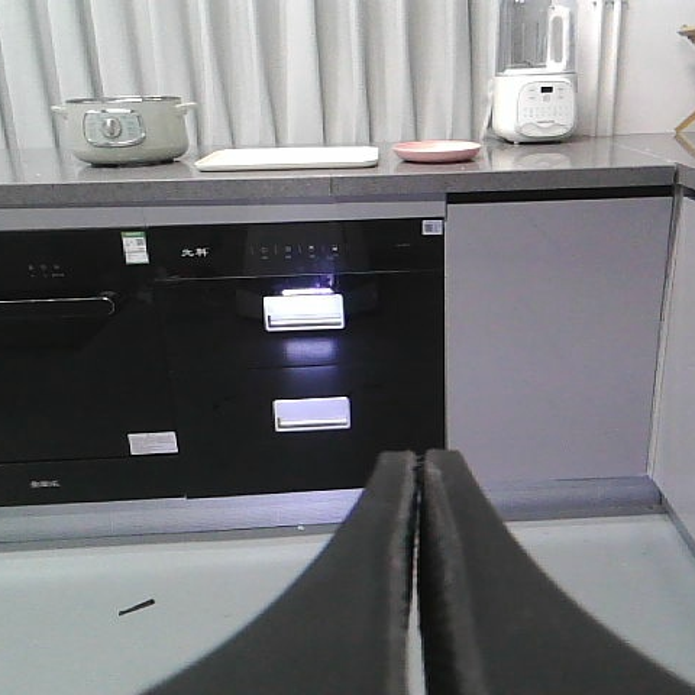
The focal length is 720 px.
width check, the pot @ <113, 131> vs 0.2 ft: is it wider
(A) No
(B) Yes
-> B
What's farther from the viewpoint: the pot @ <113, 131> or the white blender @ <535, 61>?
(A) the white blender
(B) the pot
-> A
